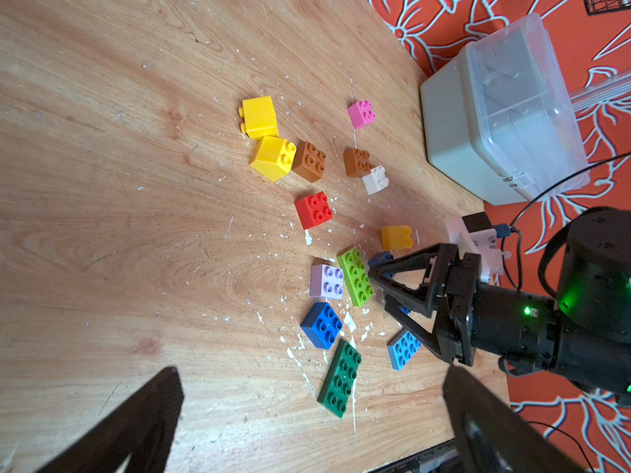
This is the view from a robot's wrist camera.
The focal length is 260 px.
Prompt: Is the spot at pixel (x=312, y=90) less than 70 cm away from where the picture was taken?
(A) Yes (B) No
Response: (A) Yes

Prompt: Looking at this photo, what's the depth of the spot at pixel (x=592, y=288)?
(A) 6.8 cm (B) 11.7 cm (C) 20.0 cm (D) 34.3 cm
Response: (C) 20.0 cm

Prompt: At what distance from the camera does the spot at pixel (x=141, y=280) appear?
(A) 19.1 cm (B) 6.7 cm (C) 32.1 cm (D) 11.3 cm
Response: (A) 19.1 cm

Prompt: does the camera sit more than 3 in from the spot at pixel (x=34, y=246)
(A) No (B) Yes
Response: (B) Yes

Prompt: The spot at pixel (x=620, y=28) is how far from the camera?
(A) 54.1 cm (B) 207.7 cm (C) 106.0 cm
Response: (A) 54.1 cm

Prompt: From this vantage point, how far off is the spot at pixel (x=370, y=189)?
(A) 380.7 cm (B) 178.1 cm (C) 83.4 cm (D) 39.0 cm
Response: (D) 39.0 cm

